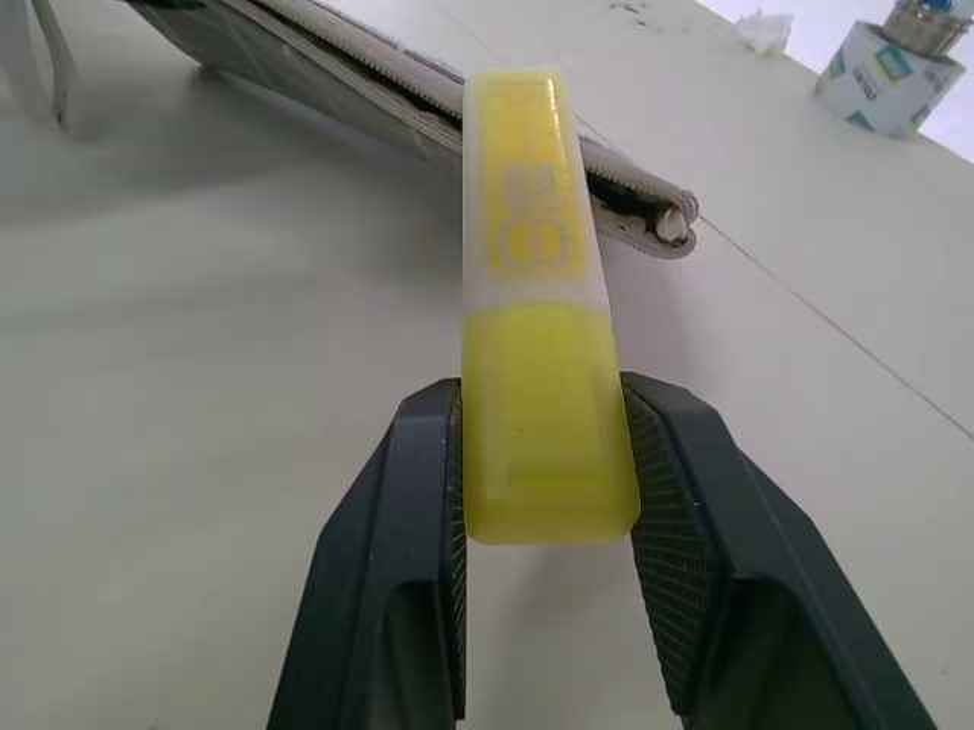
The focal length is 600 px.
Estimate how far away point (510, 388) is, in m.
0.090
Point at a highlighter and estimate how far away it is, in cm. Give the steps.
Position in the image: (537, 303)
Edges: (466, 310), (607, 305)
Span in the image = √((607 - 466)² + (310 - 305)²) = 141 px
Physical span ≈ 2.4 cm
Distance = focal length × physical span / span in the image = 600 × 2.4 / 141 = 10.2 cm
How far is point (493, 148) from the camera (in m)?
0.127
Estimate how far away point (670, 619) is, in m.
0.069
